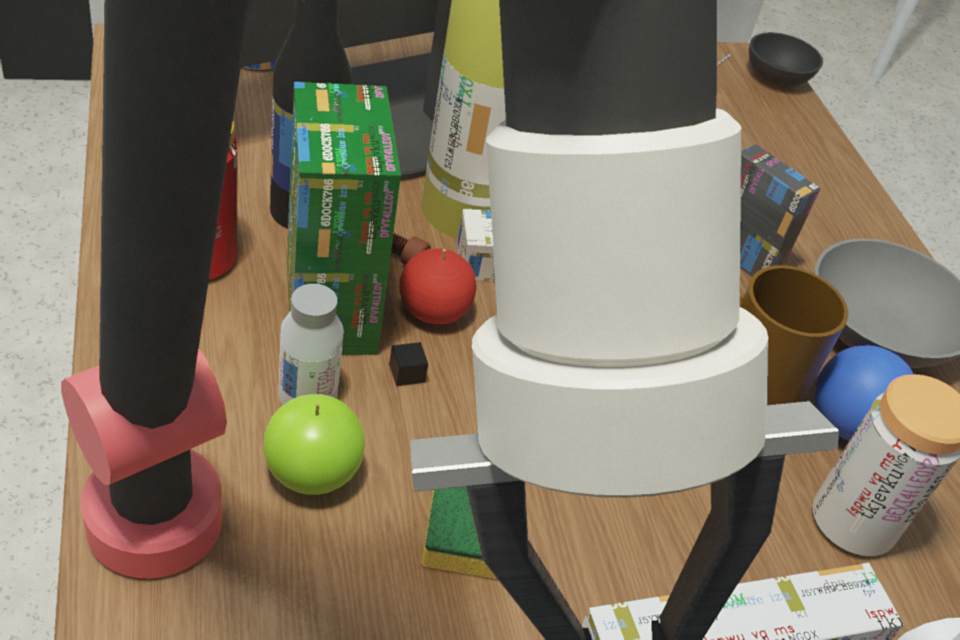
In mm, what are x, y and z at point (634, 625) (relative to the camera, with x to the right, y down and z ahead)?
(93, 183, 657)

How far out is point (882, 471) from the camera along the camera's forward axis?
70.6 cm

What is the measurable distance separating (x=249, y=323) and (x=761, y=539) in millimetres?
606

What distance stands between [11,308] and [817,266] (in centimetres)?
121.6

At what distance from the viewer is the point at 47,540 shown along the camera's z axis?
1.37 meters

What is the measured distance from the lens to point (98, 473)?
0.61 m

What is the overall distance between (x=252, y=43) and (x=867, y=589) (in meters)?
0.62

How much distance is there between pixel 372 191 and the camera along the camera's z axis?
71.5 centimetres

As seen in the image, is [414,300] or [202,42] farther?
[414,300]

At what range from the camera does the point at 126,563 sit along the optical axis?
2.147ft

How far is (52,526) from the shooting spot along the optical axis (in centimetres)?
138.7

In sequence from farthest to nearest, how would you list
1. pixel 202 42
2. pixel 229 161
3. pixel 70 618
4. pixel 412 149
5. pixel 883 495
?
pixel 412 149
pixel 229 161
pixel 883 495
pixel 70 618
pixel 202 42

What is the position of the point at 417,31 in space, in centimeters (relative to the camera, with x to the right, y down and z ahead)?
(-5.6, -25.9, 98.1)

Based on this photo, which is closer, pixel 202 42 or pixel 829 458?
pixel 202 42

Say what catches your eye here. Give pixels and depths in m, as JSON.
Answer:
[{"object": "jar", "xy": [890, 465], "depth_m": 0.699}]

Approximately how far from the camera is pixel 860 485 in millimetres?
724

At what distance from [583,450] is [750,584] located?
1.608 feet

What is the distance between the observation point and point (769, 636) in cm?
66.6
